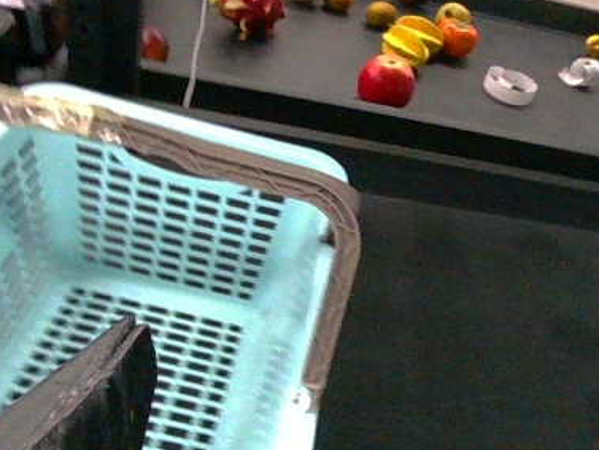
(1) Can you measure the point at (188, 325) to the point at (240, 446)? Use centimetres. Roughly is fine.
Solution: 14 cm.
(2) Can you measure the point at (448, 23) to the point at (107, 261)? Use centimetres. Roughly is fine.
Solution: 93 cm.
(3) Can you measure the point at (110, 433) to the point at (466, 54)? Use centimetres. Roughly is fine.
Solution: 133 cm.
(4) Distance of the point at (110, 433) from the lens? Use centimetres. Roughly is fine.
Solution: 9 cm.
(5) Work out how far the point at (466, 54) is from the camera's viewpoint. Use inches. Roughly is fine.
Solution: 51 in.
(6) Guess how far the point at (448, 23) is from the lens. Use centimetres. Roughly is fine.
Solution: 128 cm.
